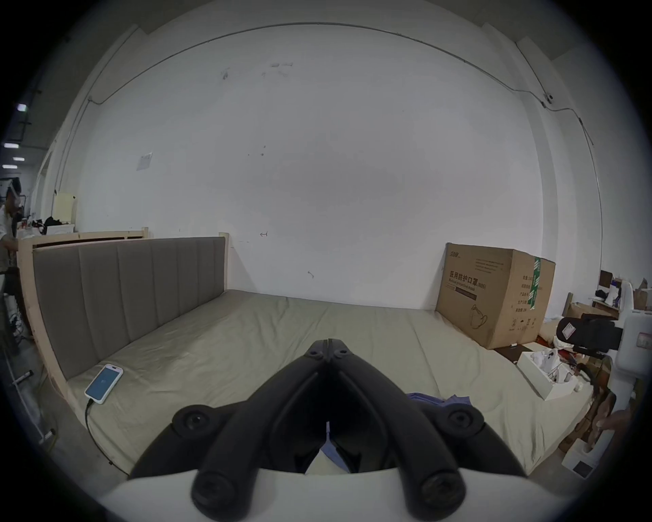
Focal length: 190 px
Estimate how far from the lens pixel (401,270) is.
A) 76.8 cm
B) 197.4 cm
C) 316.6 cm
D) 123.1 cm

D

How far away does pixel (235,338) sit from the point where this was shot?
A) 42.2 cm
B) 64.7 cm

B

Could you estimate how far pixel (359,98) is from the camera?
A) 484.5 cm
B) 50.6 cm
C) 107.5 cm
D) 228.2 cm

C

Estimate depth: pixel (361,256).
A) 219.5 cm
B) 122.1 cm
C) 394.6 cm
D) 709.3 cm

B

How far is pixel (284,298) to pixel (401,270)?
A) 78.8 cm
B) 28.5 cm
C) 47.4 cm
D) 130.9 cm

A

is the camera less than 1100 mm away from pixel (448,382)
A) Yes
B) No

A

